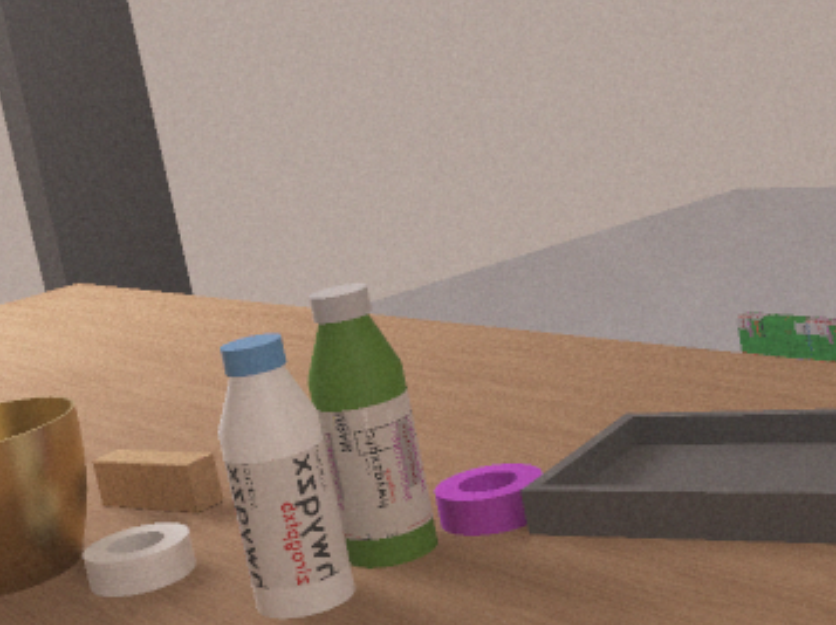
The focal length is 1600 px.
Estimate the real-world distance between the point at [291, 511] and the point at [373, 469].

About 6.1 cm.

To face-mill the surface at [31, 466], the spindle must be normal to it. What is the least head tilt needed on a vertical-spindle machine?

About 87°.

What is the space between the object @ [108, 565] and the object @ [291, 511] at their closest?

About 7.0 cm.

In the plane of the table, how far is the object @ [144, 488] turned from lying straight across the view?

About 38°.

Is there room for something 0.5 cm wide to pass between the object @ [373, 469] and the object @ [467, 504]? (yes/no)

Yes.

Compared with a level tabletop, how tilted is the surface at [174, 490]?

About 90°.

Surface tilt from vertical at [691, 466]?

About 90°.

